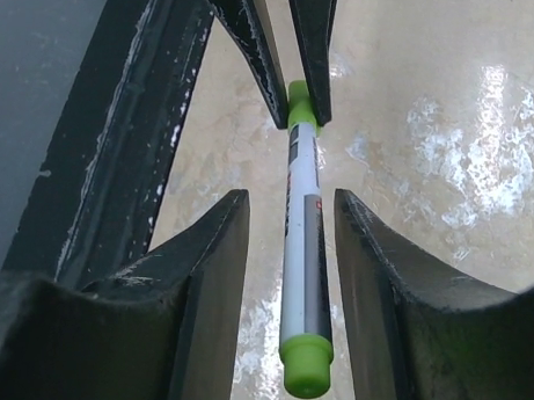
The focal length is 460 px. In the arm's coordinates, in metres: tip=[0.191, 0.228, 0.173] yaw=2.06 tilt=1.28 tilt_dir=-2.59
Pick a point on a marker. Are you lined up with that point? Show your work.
Marker: pixel (306, 351)
Going straight down, the gripper lands at: (289, 200)
Error right in the image ≈ 0.014 m
Error up in the image ≈ -0.045 m
Image right, in the arm's axes = (cos(yaw), sin(yaw)) = (cos(2.06), sin(2.06)) = (-0.470, 0.883)
Image up, in the arm's axes = (-sin(yaw), cos(yaw)) = (-0.883, -0.470)
Move = error right * image right + error up * image up = 0.014 * (-0.470, 0.883) + (-0.045) * (-0.883, -0.470) = (0.033, 0.034) m
Target = tip + move = (0.191, 0.228) + (0.033, 0.034) = (0.224, 0.262) m
Distance to move = sqrt(0.033^2 + 0.034^2) = 0.047 m
Lined up (within 0.02 m)? 0.047 >= 0.02, so no
